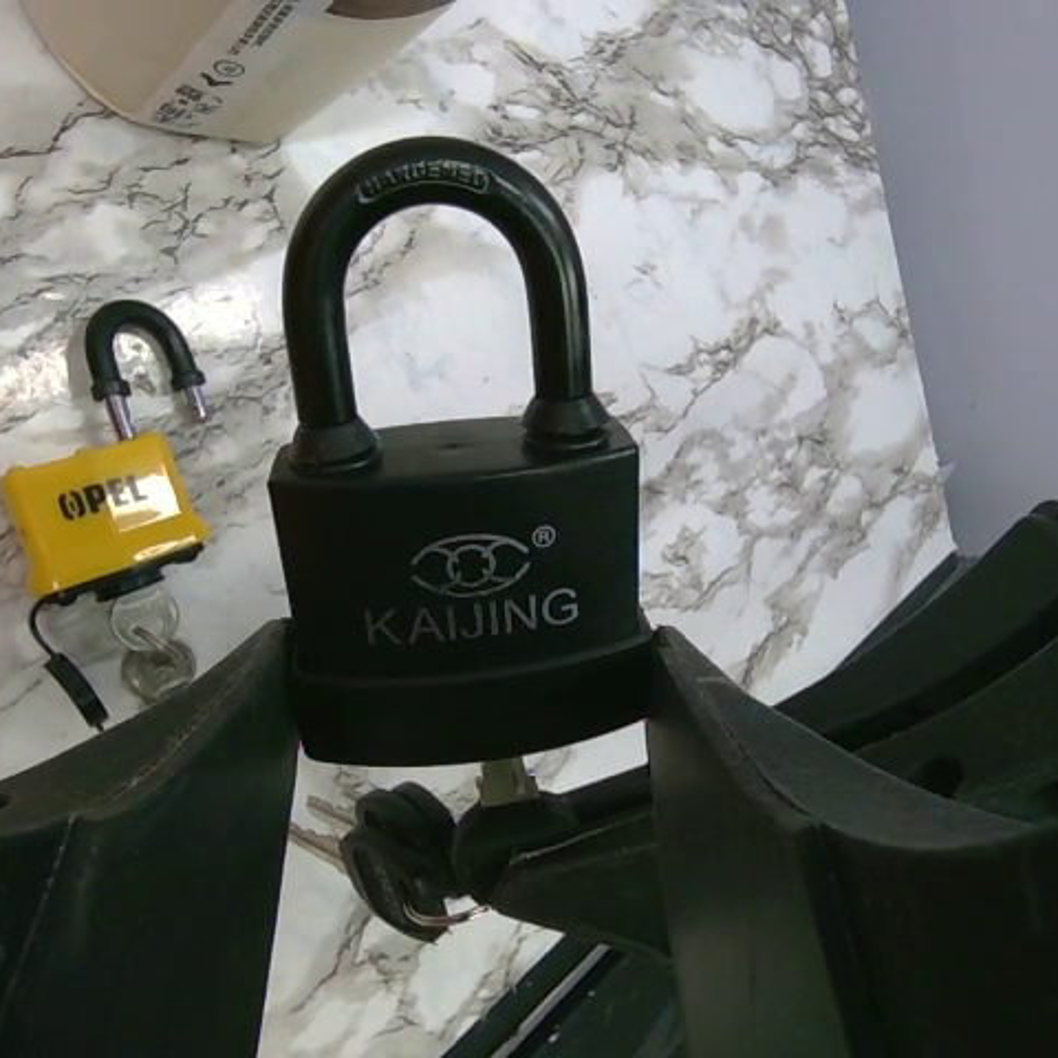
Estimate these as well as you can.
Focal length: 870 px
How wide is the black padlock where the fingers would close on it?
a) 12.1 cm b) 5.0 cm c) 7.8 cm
b)
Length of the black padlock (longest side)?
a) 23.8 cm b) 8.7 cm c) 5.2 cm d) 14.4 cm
b)
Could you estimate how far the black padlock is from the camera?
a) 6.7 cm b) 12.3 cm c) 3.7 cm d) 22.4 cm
b)
